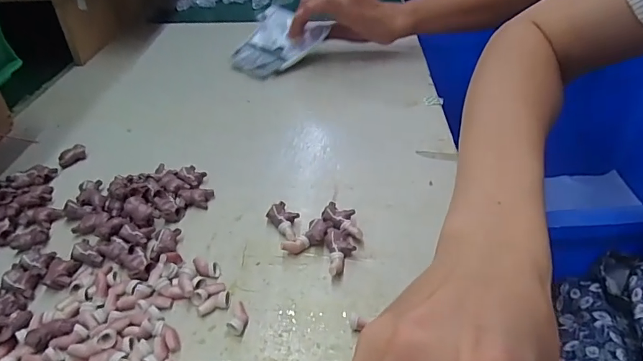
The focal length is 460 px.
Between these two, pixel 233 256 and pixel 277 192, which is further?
pixel 277 192

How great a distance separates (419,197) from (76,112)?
1.154 ft

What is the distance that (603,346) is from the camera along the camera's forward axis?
378mm

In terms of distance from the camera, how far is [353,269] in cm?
29.9

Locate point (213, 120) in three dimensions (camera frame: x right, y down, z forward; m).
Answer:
(-0.105, -0.058, 0.443)

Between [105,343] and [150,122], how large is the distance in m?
0.255

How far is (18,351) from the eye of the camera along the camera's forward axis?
24.7 cm

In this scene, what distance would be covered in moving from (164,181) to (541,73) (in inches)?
11.10

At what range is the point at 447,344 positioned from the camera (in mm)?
152

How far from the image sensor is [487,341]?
15.2 cm

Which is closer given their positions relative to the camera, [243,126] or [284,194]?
[284,194]

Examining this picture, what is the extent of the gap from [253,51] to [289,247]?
32.2 cm

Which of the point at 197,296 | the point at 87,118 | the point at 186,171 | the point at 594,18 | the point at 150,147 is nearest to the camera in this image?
the point at 197,296

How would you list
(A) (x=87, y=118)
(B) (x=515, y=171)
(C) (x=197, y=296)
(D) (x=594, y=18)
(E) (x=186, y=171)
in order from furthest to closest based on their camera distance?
(A) (x=87, y=118) → (E) (x=186, y=171) → (D) (x=594, y=18) → (C) (x=197, y=296) → (B) (x=515, y=171)

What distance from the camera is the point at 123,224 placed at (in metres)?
0.319

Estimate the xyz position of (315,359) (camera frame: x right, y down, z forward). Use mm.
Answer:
(-3, 97, 250)

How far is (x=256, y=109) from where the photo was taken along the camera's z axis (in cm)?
46.1

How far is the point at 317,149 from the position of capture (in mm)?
403

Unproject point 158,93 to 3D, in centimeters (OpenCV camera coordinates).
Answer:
(-18.1, -9.7, 50.6)

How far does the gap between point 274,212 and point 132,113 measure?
0.734 ft

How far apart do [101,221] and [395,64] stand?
0.365 metres

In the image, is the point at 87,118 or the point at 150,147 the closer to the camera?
the point at 150,147

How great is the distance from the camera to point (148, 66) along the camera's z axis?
1.816 feet
